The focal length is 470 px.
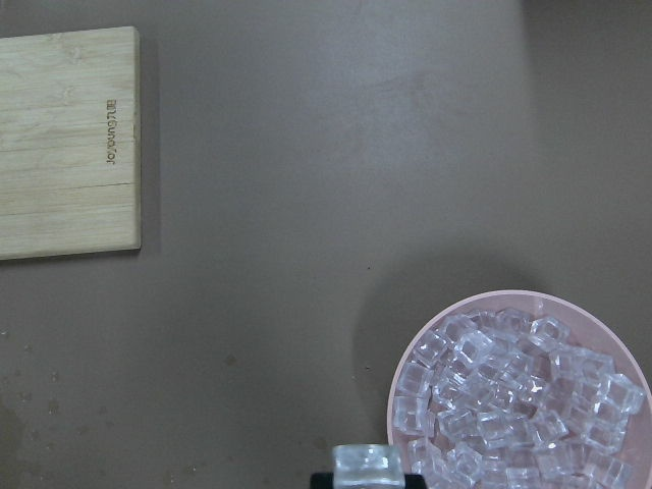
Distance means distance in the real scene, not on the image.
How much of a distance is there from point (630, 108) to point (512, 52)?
0.134 metres

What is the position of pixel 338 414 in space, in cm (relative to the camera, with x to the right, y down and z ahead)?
(1.1, 16.1, 44.4)

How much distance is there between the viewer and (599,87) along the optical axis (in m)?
0.493

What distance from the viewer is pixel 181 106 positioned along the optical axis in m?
0.503

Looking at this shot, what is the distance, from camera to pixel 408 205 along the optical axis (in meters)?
0.478

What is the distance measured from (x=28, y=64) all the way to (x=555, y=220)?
22.52 inches

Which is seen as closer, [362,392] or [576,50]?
[362,392]

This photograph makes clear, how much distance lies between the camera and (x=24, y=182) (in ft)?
1.562

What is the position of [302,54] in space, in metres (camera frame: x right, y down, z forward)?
(-0.027, -0.204, 0.510)

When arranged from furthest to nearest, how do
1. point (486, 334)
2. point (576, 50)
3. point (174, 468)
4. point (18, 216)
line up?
point (576, 50)
point (18, 216)
point (174, 468)
point (486, 334)

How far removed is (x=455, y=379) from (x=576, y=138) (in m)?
0.281

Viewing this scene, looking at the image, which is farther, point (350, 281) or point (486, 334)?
point (350, 281)

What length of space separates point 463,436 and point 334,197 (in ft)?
0.822

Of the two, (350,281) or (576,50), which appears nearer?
(350,281)

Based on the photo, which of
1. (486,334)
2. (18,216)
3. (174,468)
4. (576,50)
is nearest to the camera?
(486,334)

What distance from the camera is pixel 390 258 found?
1.538 ft

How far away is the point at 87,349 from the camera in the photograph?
461mm

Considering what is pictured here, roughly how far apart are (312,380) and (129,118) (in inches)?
12.71

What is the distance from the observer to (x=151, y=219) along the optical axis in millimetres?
483

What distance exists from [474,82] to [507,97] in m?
0.038

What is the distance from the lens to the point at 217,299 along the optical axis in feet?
1.533

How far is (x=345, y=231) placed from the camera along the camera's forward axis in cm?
47.5

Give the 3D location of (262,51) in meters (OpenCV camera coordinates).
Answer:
(-0.071, -0.208, 0.512)
